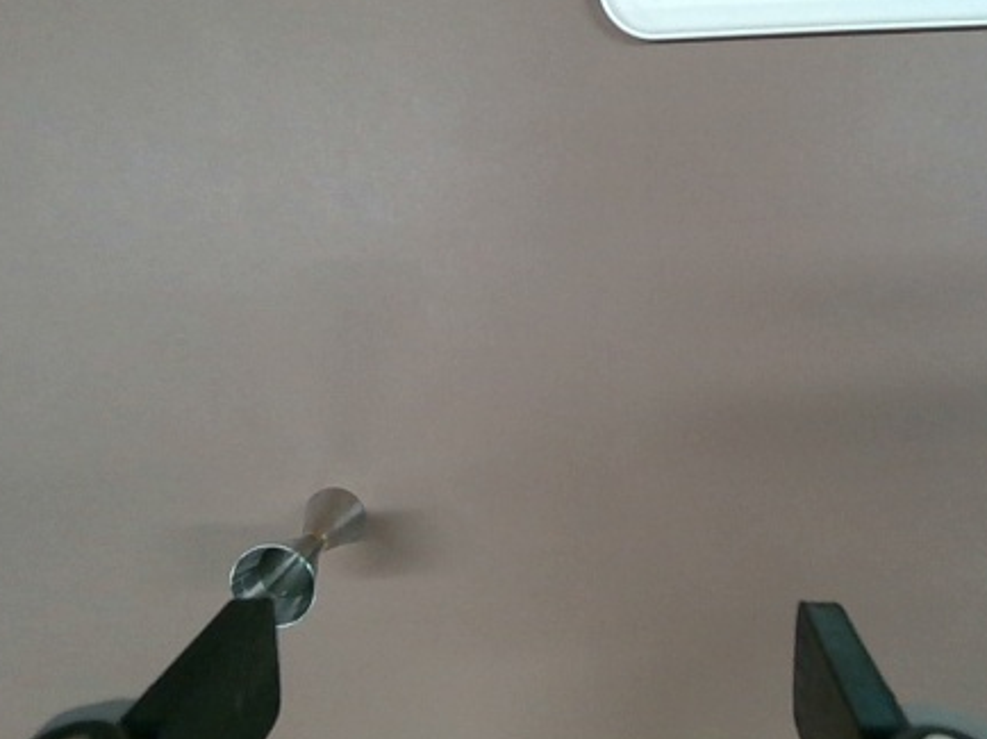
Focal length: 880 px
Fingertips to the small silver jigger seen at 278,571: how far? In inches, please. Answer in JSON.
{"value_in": 14.8}
